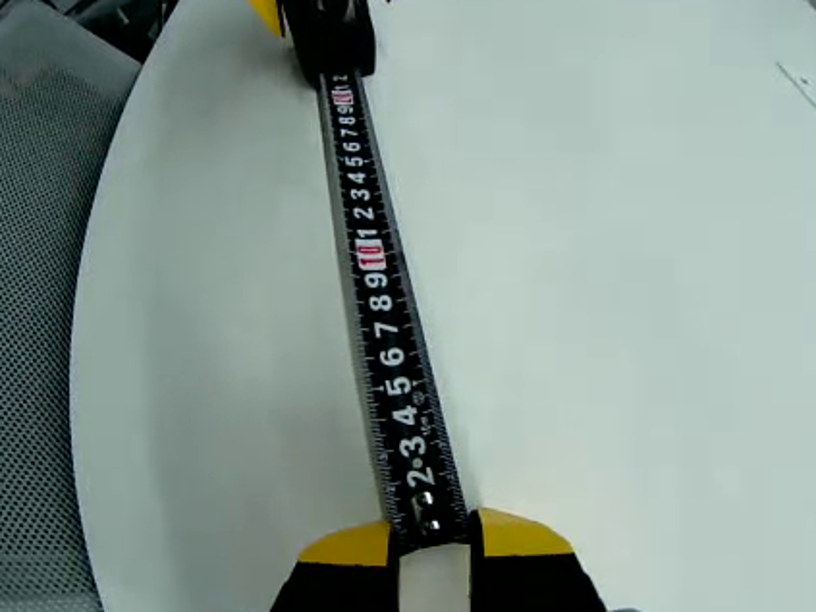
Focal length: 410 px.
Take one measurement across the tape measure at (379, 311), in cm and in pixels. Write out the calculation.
Physical size ≈ 2.2 cm
Opposite edges: (352, 318), (414, 303)
Apparent size = √((414 − 352)² + (318 − 303)²) = 64 px
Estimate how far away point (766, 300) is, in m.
0.147
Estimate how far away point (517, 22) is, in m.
0.216
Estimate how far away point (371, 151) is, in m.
0.167
